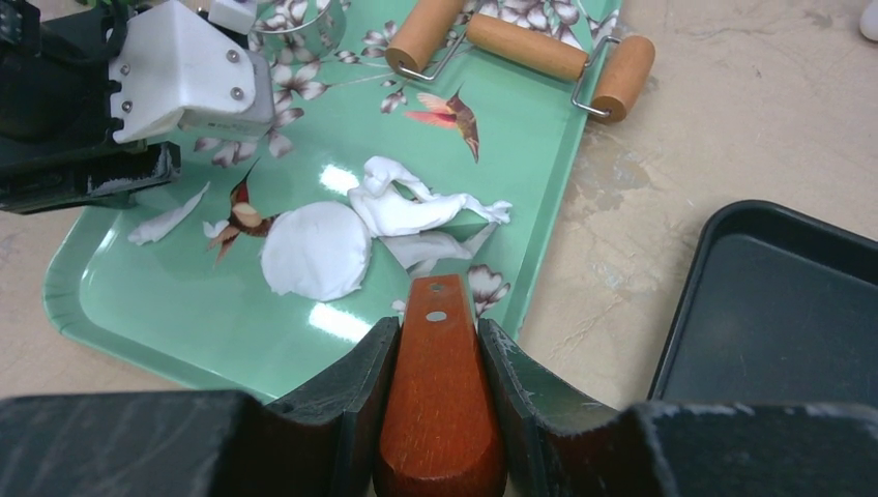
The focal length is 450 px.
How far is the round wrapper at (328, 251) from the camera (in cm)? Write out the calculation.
Real span ≈ 7.4 cm
Edges: (266, 241), (368, 258)
Span in pixels = √((368 − 266)² + (258 − 241)²) = 103 px
Depth = focal length × real span / span in pixels = 450 × 7.4 / 103 = 32.3 cm
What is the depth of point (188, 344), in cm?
29.4
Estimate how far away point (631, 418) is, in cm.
3.9
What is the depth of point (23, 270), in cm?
31.7
